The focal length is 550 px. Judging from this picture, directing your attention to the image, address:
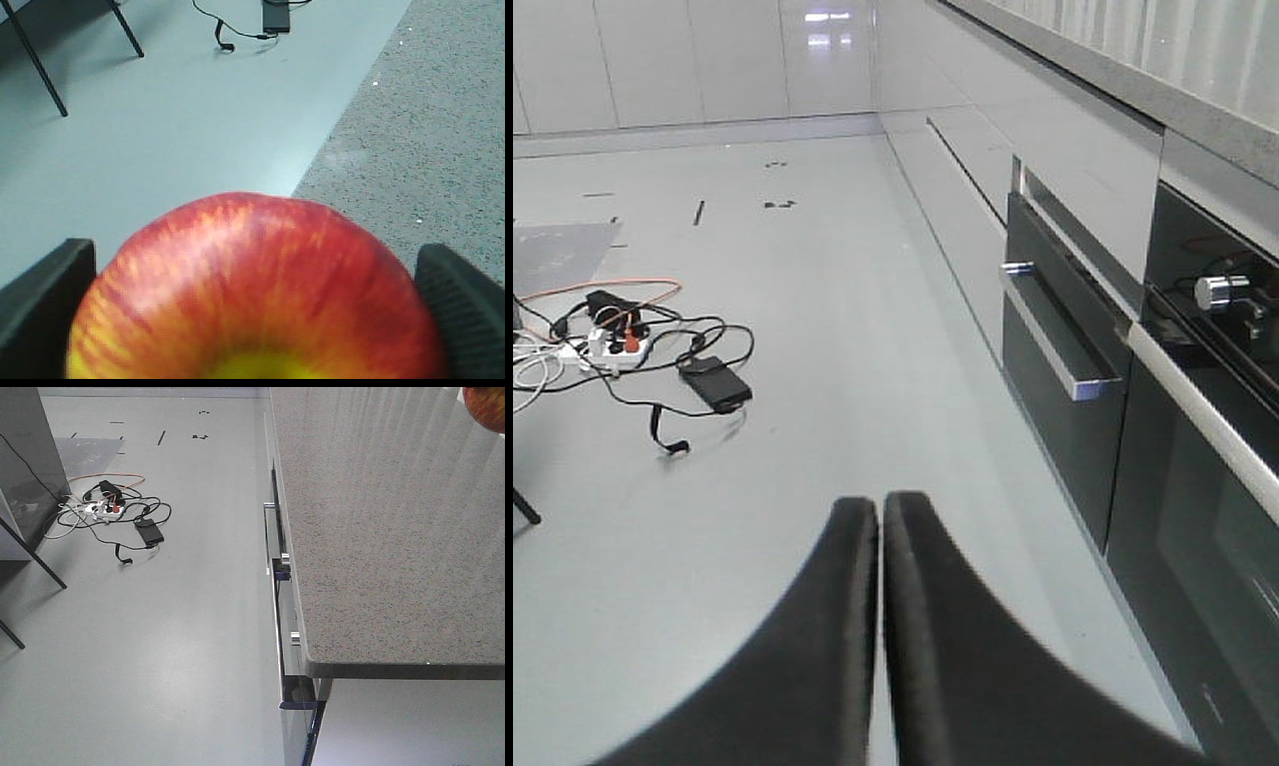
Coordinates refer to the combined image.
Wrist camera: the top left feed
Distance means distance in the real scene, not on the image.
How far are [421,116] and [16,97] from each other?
5.166 ft

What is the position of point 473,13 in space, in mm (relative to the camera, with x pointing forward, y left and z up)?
(759, -309, 246)

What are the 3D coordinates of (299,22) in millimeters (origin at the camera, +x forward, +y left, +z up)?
(2041, -174, 633)

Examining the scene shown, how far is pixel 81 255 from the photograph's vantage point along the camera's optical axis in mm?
111

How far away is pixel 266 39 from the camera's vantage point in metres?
1.989

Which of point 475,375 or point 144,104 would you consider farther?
point 144,104

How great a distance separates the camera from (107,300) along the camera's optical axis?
0.097m

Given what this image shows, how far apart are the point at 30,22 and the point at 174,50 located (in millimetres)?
581

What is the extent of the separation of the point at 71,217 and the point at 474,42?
4.025 feet

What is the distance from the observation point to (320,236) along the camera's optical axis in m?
0.100

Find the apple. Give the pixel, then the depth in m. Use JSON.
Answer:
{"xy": [260, 284], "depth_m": 0.094}

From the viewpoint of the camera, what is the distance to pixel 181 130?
1.766m

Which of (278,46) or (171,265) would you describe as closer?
(171,265)

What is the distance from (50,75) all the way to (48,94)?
0.298ft

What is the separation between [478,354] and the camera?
0.086 meters

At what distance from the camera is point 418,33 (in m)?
0.737

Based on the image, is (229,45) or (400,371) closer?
(400,371)

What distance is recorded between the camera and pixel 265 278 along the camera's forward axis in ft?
0.310
